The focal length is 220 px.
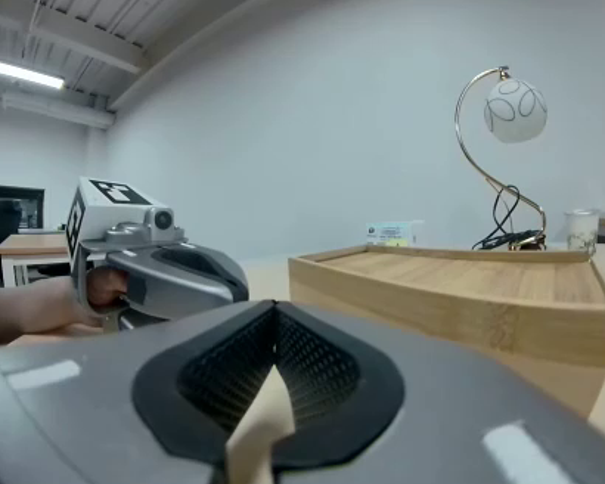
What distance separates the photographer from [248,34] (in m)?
1.20

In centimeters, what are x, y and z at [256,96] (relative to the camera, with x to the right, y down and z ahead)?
(-30.1, -97.7, 127.2)

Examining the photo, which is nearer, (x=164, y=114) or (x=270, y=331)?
(x=270, y=331)

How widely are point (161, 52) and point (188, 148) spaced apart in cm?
118.9

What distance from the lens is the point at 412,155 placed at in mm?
1030

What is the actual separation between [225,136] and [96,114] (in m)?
2.29

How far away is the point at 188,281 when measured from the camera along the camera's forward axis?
0.399 feet

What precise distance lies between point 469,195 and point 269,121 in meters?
1.22

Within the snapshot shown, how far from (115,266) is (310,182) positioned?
119.4 centimetres

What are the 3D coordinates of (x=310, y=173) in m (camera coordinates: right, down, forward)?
(0.052, -0.392, 1.240)

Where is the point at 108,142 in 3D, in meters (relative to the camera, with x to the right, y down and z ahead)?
(-2.605, -1.236, 2.118)

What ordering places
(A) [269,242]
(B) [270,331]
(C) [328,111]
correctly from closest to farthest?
(B) [270,331]
(C) [328,111]
(A) [269,242]

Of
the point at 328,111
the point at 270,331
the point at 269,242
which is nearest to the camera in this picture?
the point at 270,331

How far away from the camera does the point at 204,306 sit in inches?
4.83

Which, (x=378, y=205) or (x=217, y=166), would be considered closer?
(x=378, y=205)

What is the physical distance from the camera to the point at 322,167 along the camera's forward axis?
1.21 m

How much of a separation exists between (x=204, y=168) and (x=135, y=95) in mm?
1668

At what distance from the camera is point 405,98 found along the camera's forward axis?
0.98 metres

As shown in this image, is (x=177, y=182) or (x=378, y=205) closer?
(x=378, y=205)

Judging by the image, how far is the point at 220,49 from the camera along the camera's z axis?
130.3cm

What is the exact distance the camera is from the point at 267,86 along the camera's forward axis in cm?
122.8

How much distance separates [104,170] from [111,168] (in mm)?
284

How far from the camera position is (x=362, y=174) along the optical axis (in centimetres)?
113.9
